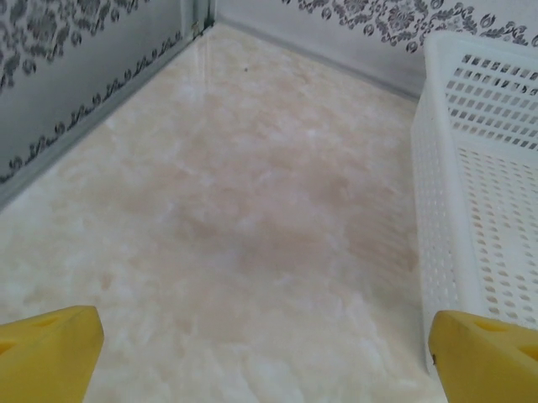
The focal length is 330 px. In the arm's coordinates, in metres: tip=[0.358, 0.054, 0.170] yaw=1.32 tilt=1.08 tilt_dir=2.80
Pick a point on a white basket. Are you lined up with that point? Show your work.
White basket: at (475, 125)
Going straight down, the gripper lands at: (222, 388)
Offset right in the picture ≈ 0.264 m
Offset up in the picture ≈ 0.269 m
Picture right, in the arm's axes = (cos(yaw), sin(yaw)) = (cos(1.32), sin(1.32)) = (0.248, 0.969)
Picture up, in the arm's axes = (-sin(yaw), cos(yaw)) = (-0.969, 0.248)
Move = offset right * picture right + offset up * picture up = 0.264 * (0.248, 0.969) + 0.269 * (-0.969, 0.248) = (-0.195, 0.323) m
New position = tip + move = (0.358, 0.054) + (-0.195, 0.323) = (0.163, 0.377) m
Distance to move = sqrt((-0.195)^2 + 0.323^2) = 0.377 m
Lined up (within 0.02 m)? 0.377 >= 0.02, so no
